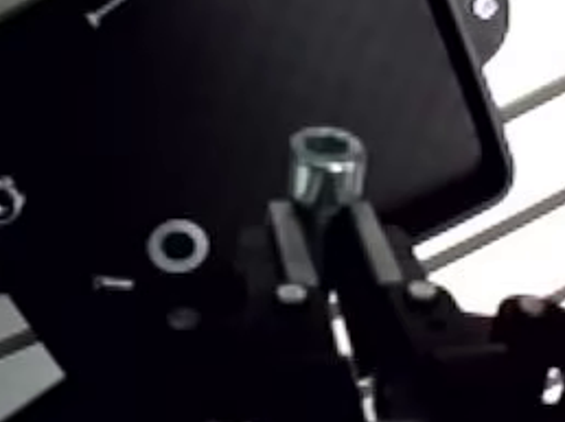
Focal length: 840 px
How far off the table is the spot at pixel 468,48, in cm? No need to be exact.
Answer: 2 centimetres
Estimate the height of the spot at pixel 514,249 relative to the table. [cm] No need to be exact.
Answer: 0 centimetres
